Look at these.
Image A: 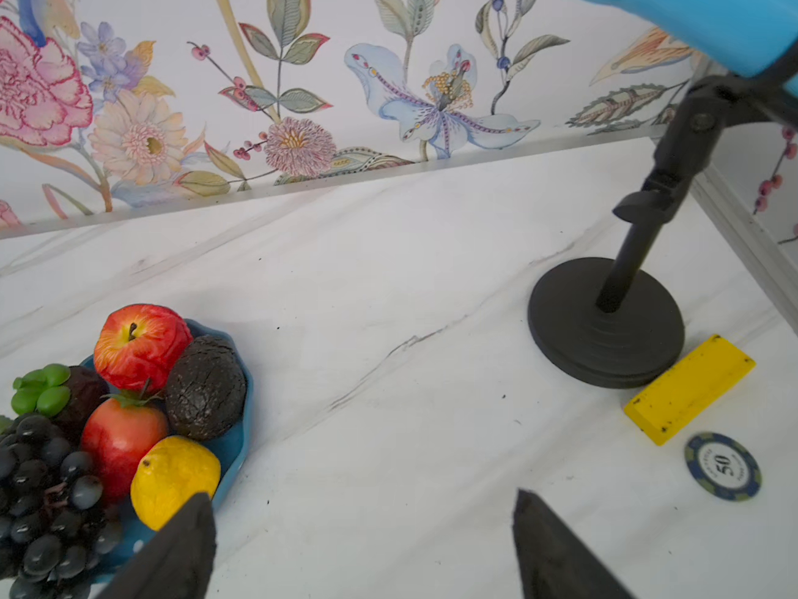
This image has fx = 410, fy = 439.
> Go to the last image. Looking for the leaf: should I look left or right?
left
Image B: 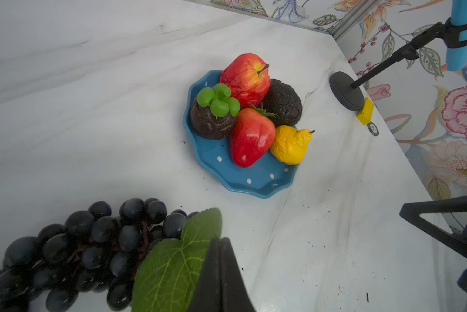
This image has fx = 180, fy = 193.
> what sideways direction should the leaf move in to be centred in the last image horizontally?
left
